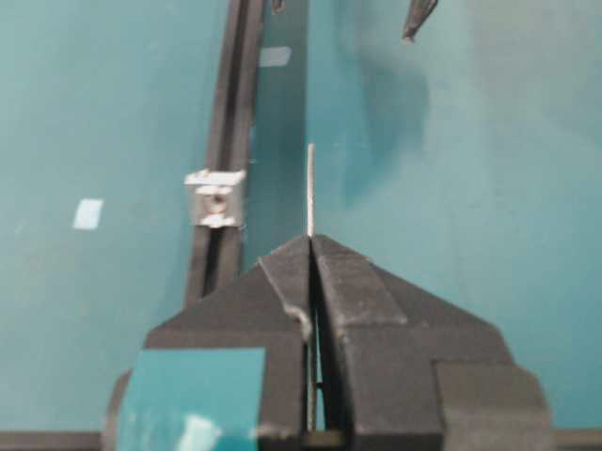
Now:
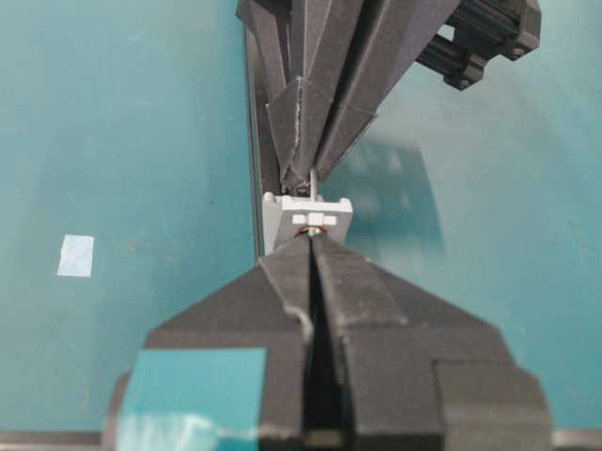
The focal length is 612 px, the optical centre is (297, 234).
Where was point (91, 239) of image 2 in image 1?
[98, 202]
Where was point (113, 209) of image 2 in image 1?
[118, 180]
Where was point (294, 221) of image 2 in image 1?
[199, 190]
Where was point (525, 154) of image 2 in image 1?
[471, 132]
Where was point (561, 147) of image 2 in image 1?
[509, 125]
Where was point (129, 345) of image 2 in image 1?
[115, 276]
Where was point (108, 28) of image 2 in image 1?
[136, 38]
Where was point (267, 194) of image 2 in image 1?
[203, 171]
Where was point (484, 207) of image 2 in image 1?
[419, 178]
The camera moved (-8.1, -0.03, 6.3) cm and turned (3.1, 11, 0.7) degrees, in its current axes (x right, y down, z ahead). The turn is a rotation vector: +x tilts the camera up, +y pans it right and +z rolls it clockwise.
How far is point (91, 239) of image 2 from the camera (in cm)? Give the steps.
Same point in image 1: (98, 202)
Lens distortion: small
Without the rotation = (98, 202) rotated by (-3.1, -11, -0.7) degrees = (-42, 237)
Parallax in x = -42 - 91 = -133 px
Pixels from centre = -42 - 297 = -339 px
Depth = (focal length * move right - pixels from centre * move ahead) / parallax = (612 * (-8.1) - (-339) * 6.3) / (-133) = (-4957.2 - (-2135.7)) / (-133) = -2821.5 / (-133) = 21.2 cm
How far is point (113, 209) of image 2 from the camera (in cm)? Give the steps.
Same point in image 1: (118, 180)
Lens distortion: small
Without the rotation = (118, 180) rotated by (-3.1, -11, -0.7) degrees = (-19, 213)
Parallax in x = -19 - 113 = -132 px
Pixels from centre = -19 - 297 = -316 px
Depth = (focal length * move right - pixels from centre * move ahead) / parallax = (612 * (-8.1) - (-316) * 6.3) / (-132) = (-4957.2 - (-1990.8)) / (-132) = -2966.4 / (-132) = 22.5 cm
